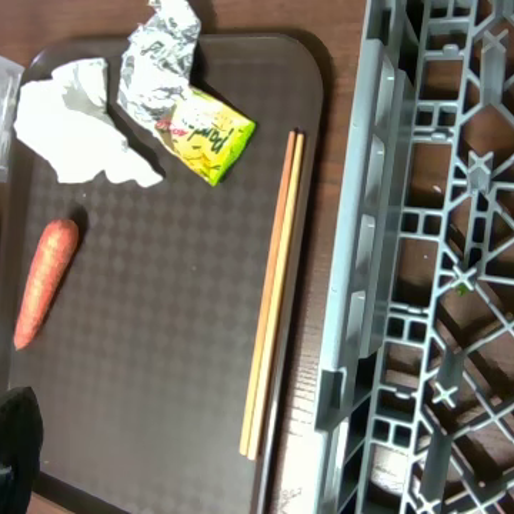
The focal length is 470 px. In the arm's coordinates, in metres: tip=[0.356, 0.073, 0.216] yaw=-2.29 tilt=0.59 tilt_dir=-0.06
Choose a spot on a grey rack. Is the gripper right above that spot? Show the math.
Grey rack: at (379, 323)
Going straight down, the gripper lands at: (417, 320)
Error right in the image: about -0.021 m
Error up in the image: about -0.001 m
Image right, in the arm's axes = (cos(yaw), sin(yaw)) = (cos(-2.29), sin(-2.29)) = (-0.659, -0.752)
Image up, in the arm's axes = (-sin(yaw), cos(yaw)) = (0.752, -0.659)
Move = error right * image right + error up * image up = -0.021 * (-0.659, -0.752) + (-0.001) * (0.752, -0.659) = (0.013, 0.016) m
Target = tip + move = (0.356, 0.073) + (0.013, 0.016) = (0.369, 0.089) m
Length of the move = sqrt(0.013^2 + 0.016^2) = 0.021 m
Lined up (within 0.02 m)? 0.021 >= 0.02, so no
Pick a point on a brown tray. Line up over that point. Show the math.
Brown tray: at (134, 364)
Going straight down, the gripper lands at: (417, 320)
Error right in the image: about -0.231 m
Error up in the image: about -0.049 m
Image right, in the arm's axes = (cos(yaw), sin(yaw)) = (cos(-2.29), sin(-2.29)) = (-0.659, -0.752)
Image up, in the arm's axes = (-sin(yaw), cos(yaw)) = (0.752, -0.659)
Move = error right * image right + error up * image up = -0.231 * (-0.659, -0.752) + (-0.049) * (0.752, -0.659) = (0.115, 0.206) m
Target = tip + move = (0.356, 0.073) + (0.115, 0.206) = (0.471, 0.279) m
Length of the move = sqrt(0.115^2 + 0.206^2) = 0.236 m
Lined up before moving (within 0.02 m)? 0.236 >= 0.02, so no
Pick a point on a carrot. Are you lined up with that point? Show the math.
Carrot: at (57, 243)
Going straight down, the gripper lands at: (417, 320)
Error right in the image: about -0.292 m
Error up in the image: about 0.051 m
Image right, in the arm's axes = (cos(yaw), sin(yaw)) = (cos(-2.29), sin(-2.29)) = (-0.659, -0.752)
Image up, in the arm's axes = (-sin(yaw), cos(yaw)) = (0.752, -0.659)
Move = error right * image right + error up * image up = -0.292 * (-0.659, -0.752) + 0.051 * (0.752, -0.659) = (0.231, 0.186) m
Target = tip + move = (0.356, 0.073) + (0.231, 0.186) = (0.587, 0.259) m
Length of the move = sqrt(0.231^2 + 0.186^2) = 0.297 m
Lined up (within 0.02 m)? 0.297 >= 0.02, so no
